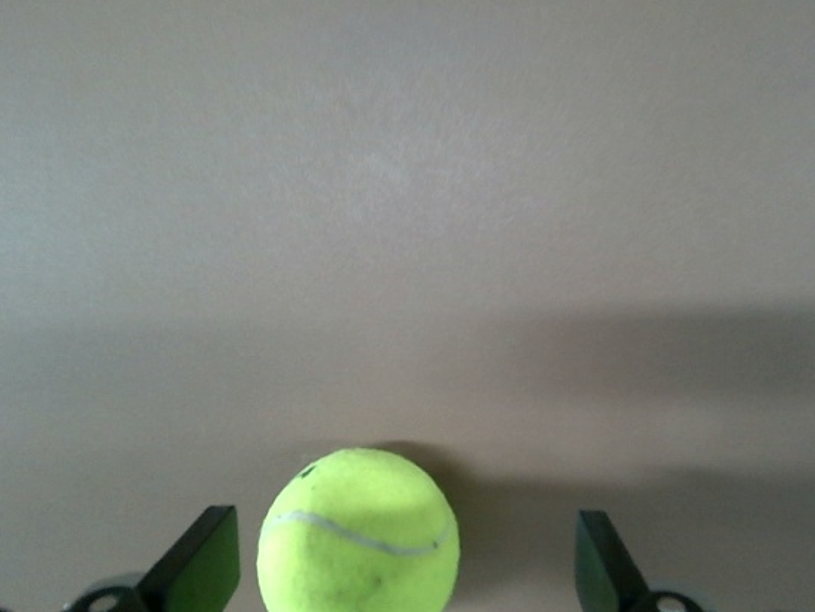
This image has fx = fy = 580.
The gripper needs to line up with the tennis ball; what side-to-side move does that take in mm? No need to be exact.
It comes to 16 millimeters left.
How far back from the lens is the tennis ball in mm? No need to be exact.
Somewhere near 167 millimeters.
